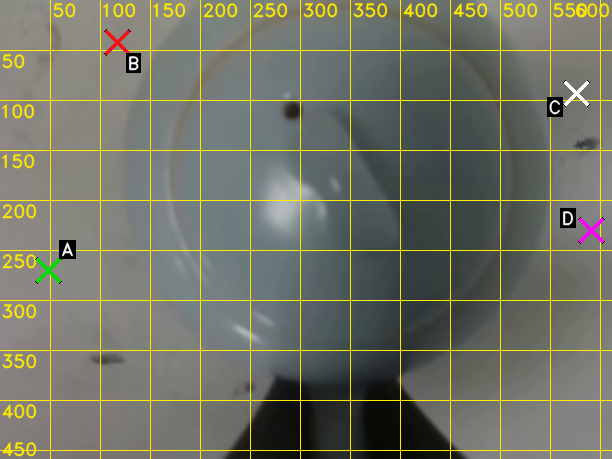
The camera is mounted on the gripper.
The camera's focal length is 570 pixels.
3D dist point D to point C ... 0.068 m.
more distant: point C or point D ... Point D.
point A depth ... 0.221 m.
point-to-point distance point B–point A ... 0.093 m.
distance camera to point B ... 0.180 m.
